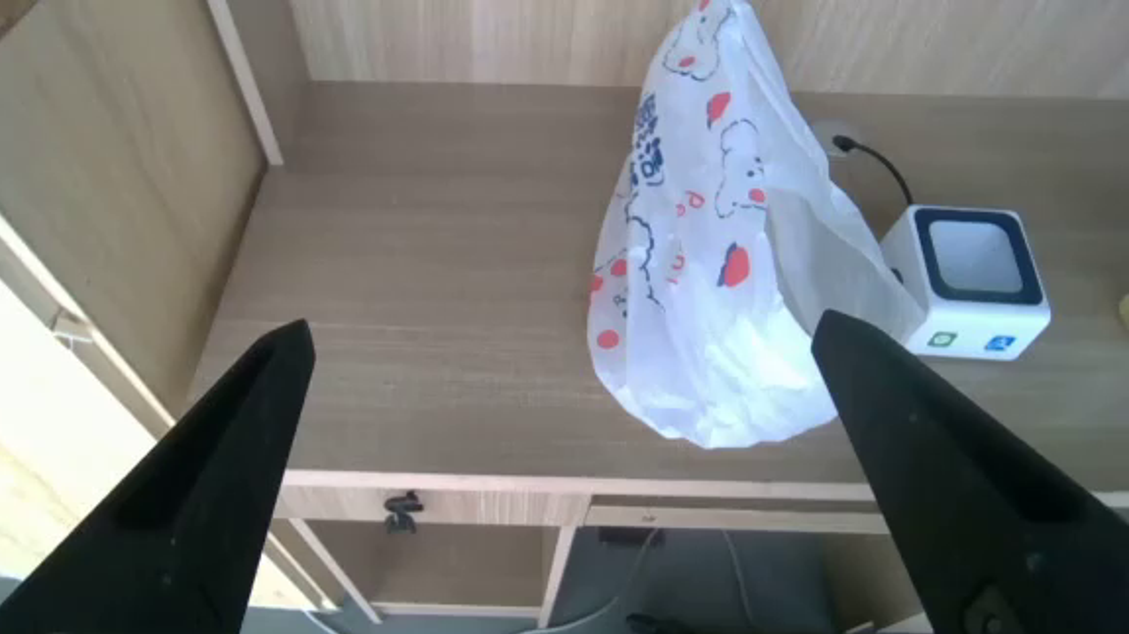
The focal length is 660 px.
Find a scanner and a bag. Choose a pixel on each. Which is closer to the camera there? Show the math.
Scanner: at (972, 275), depth ≈ 50.5 cm
Bag: at (717, 256), depth ≈ 42.7 cm
Depths: 42.7 < 50.5
Closer: bag
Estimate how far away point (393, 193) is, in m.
0.631
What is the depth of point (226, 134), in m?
0.576
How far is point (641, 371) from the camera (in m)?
0.467
